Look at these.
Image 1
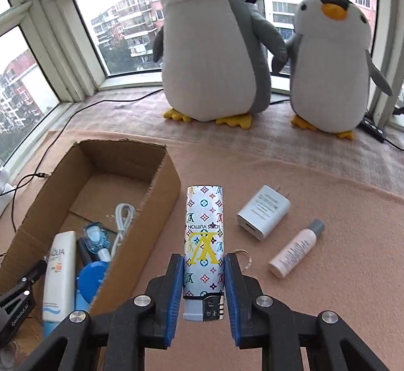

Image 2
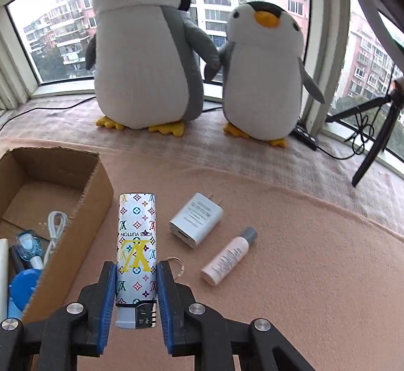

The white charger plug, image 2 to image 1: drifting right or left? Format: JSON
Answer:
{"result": "right"}
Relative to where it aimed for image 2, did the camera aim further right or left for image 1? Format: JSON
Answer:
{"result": "left"}
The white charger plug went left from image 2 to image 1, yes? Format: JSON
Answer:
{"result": "no"}
